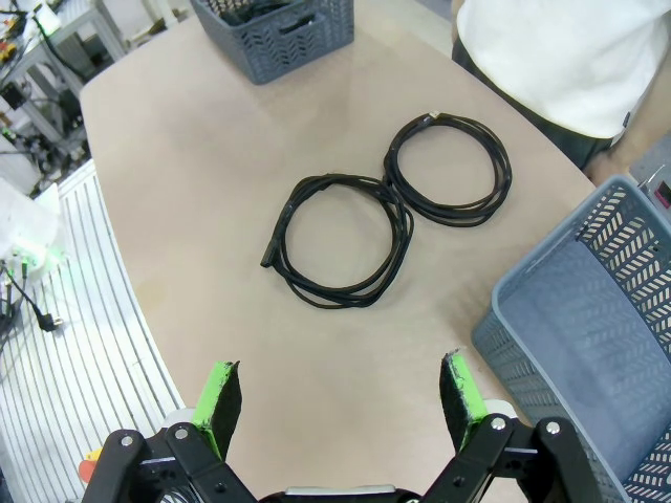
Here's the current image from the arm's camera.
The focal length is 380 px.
Operator: I'd like to know which is nearer the camera: the point at [414, 42] or the point at [362, 284]. Tell me briefly.
Robot: The point at [362, 284], by the look of it.
Operator: What's the distance to the point at [437, 284] from the camera position? Tell me briefly.
Robot: About 0.415 m from the camera.
Operator: How much distance lies between the point at [414, 42] and the point at [362, 284], point to point? Tell me briefly.
Robot: ~0.457 m
Operator: farther from camera: the point at [612, 79] or the point at [155, 115]? Tell me briefly.
Robot: The point at [155, 115] is the more distant one.
